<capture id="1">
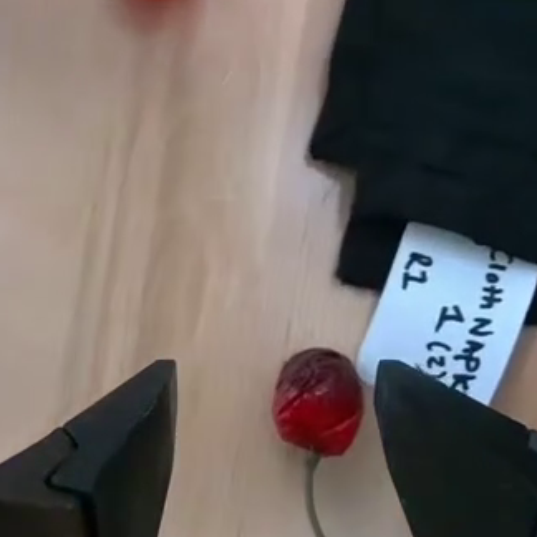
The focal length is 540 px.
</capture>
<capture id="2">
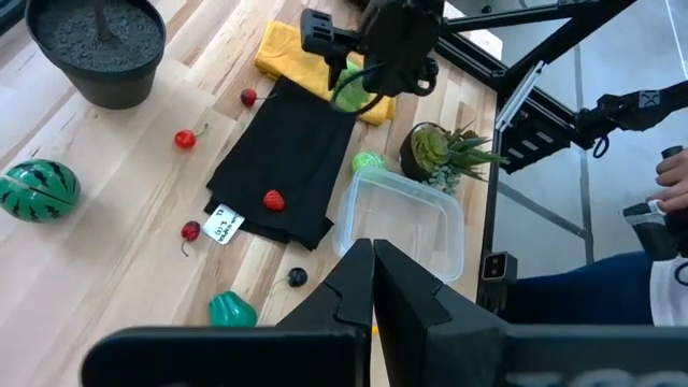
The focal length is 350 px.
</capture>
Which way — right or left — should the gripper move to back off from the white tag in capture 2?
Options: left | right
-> right
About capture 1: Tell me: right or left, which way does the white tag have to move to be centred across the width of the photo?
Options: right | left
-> left
